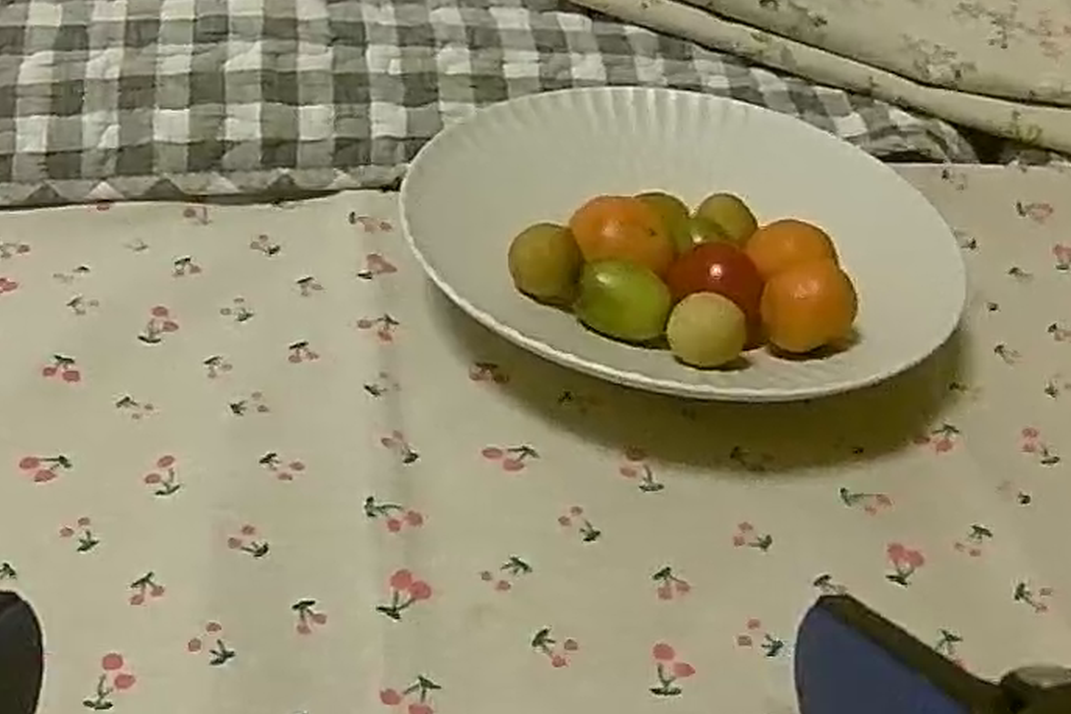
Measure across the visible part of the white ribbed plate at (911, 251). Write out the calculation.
Physical size ≈ 21.3 cm
Edges: (398, 195), (966, 294)
Apparent size = √((966 - 398)² + (294 - 195)²) = 577 px
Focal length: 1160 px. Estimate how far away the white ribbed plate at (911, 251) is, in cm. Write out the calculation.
Distance from the camera = focal length · physical size / apparent size = 1160 · 21.3 / 577 = 42.8 cm
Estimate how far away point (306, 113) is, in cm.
48.9
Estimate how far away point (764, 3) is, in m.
0.53
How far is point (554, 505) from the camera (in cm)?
35.4
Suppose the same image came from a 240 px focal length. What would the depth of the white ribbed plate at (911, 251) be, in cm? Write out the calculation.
Distance from the camera = focal length · physical size / apparent size = 240 · 21.3 / 577 = 8.9 cm
